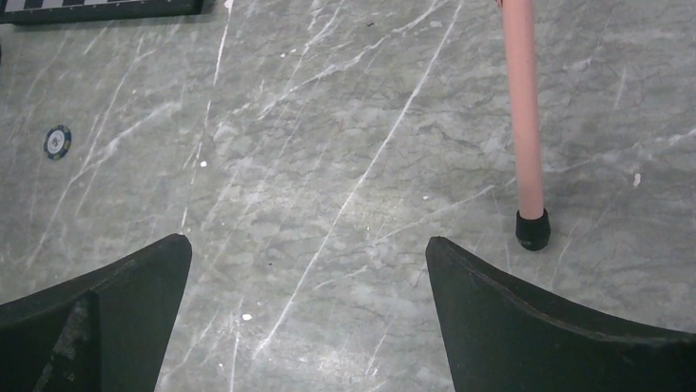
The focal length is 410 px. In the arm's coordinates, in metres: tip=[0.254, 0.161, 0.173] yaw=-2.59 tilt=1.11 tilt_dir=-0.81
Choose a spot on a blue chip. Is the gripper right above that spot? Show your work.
Blue chip: at (57, 141)
Where the gripper would land: (403, 259)
Offset right in the image ≈ -0.378 m
Offset up in the image ≈ 0.133 m
Image right, in the arm's axes = (cos(yaw), sin(yaw)) = (cos(-2.59), sin(-2.59)) = (-0.852, -0.524)
Image up, in the arm's axes = (-sin(yaw), cos(yaw)) = (0.524, -0.852)
Move = offset right · image right + offset up · image up = -0.378 · (-0.852, -0.524) + 0.133 · (0.524, -0.852) = (0.392, 0.085) m
Goal = tip + move = (0.254, 0.161) + (0.392, 0.085) = (0.646, 0.246) m
Distance to move = √(0.392² + 0.085²) = 0.401 m
Lined up (within 0.02 m)? 0.401 ≥ 0.02, so no
